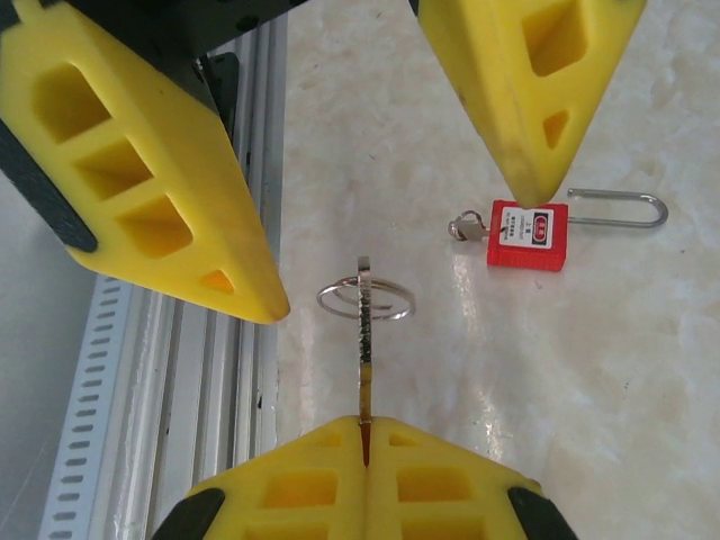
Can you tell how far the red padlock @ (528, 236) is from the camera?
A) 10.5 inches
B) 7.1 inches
A
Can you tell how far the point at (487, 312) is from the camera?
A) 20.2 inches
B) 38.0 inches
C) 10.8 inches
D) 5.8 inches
C
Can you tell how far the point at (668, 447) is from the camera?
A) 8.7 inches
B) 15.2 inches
A
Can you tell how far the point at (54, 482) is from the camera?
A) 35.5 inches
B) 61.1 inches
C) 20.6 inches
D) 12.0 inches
D
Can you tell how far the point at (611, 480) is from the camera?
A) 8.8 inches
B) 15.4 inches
A
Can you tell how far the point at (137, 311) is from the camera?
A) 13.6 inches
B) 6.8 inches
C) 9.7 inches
A
